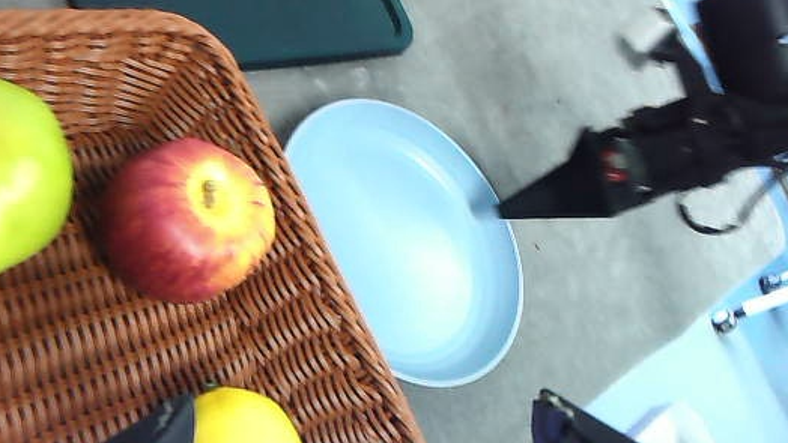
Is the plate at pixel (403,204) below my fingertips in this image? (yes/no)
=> No
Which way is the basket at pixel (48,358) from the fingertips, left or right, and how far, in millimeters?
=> Left: 137 millimeters
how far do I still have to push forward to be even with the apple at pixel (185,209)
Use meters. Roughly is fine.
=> 0.16 meters
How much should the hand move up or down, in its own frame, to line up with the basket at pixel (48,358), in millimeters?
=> Down: 65 millimeters
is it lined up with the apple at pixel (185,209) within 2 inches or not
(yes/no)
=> No
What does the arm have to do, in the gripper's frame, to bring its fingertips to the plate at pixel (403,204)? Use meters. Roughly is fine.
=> Right: 0.03 meters; down: 0.05 meters; forward: 0.36 meters
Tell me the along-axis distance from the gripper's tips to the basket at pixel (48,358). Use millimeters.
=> 151 millimeters
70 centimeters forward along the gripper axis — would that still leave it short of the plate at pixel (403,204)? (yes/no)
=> No
